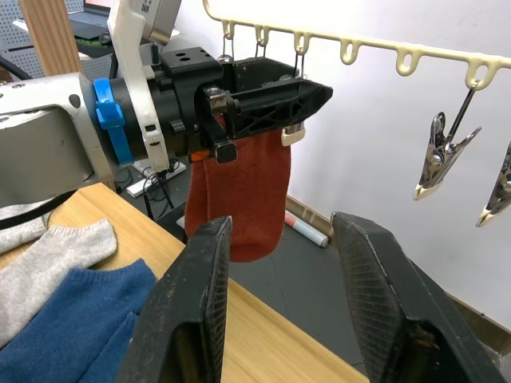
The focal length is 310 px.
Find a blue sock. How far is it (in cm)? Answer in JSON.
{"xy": [65, 338], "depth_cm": 28.2}
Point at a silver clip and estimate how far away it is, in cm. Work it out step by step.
Location: (442, 153)
Opposite edges: (430, 128), (461, 151)
Size in the image = √((461 − 430)² + (151 − 128)²) = 39 px
True size ≈ 2.2 cm
Distance from the camera = focal length × true size ÷ size in the image = 310 × 2.2 ÷ 39 = 17.5 cm
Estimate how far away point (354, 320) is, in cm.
8.3
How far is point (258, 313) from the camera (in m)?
0.329
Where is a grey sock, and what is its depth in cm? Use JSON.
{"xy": [34, 274], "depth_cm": 32.9}
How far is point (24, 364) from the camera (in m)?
0.264
